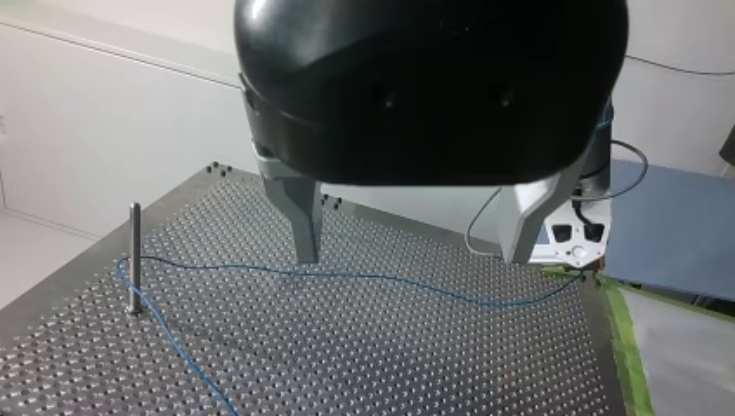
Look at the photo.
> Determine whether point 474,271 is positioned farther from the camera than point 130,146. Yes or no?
no
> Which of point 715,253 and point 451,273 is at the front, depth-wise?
Point 451,273 is in front.
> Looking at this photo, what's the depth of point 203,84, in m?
Roughly 1.52 m.
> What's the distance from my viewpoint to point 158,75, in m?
It's 1.53 m away.
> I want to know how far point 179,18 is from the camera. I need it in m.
1.61 m from the camera.
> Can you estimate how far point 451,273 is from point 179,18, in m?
roughly 1.22 m
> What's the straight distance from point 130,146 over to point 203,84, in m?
It comes to 0.35 m.
